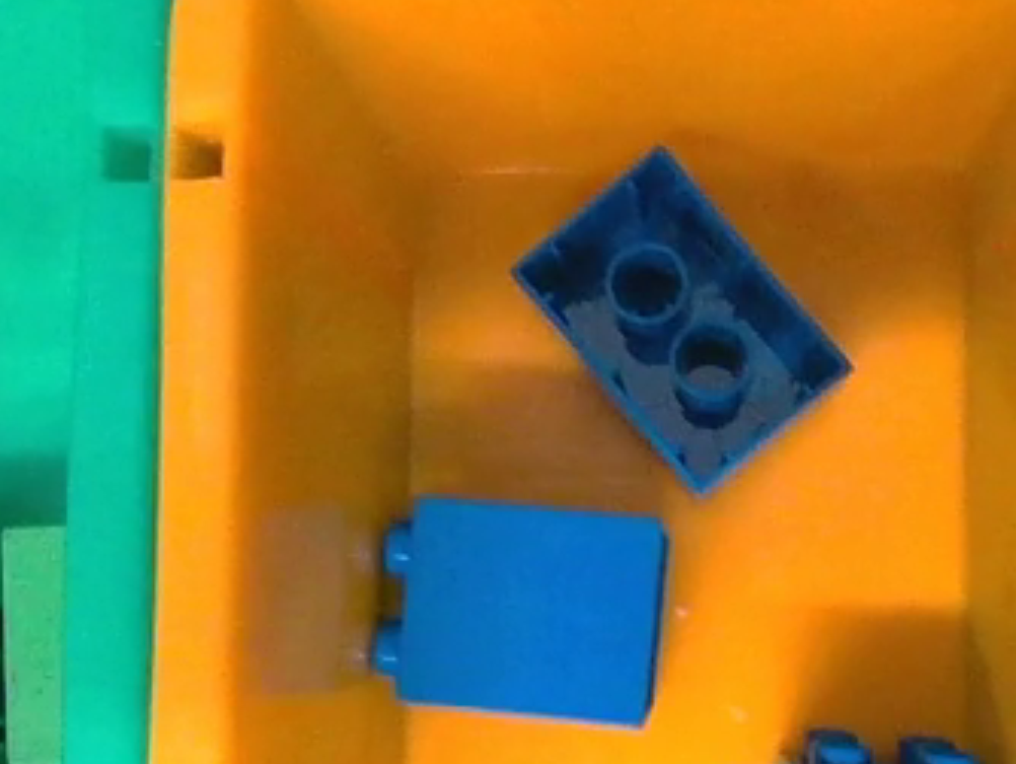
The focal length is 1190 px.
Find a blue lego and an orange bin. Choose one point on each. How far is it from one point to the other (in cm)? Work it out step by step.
Blue lego: pixel (652, 287), depth ≈ 19.7 cm
Orange bin: pixel (923, 65), depth ≈ 17.0 cm
Offset across the image ≈ 4.6 cm
Depth offset = 19.7 - 17.0 = 2.7 cm
Straight-line distance = sqrt(offset across the image^2 + depth offset^2) = sqrt(4.6^2 + 2.7^2) = 5.3 cm
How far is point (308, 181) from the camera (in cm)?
15.9
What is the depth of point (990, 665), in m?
0.189
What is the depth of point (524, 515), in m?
0.180
